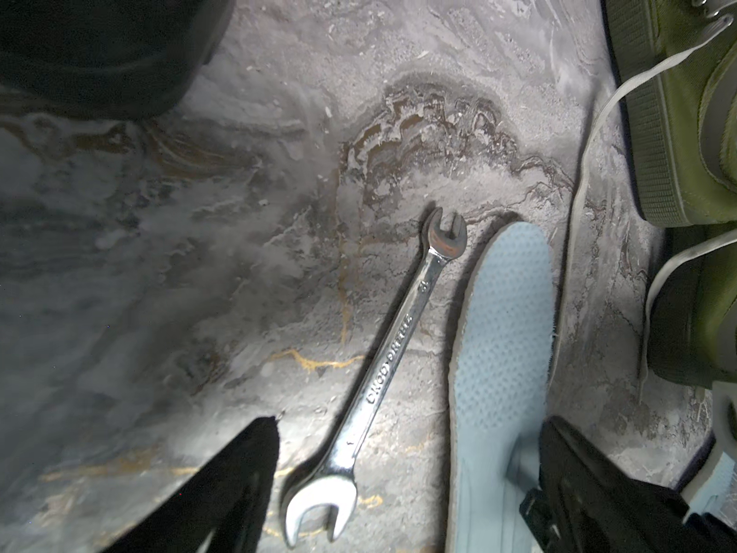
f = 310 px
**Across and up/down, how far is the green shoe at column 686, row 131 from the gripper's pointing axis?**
211 millimetres to the right / 65 millimetres up.

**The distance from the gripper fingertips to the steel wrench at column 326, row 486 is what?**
61 millimetres.

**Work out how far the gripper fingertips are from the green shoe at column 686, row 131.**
291 millimetres.

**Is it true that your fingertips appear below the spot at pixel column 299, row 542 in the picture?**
No.

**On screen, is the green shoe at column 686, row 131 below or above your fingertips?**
Above.

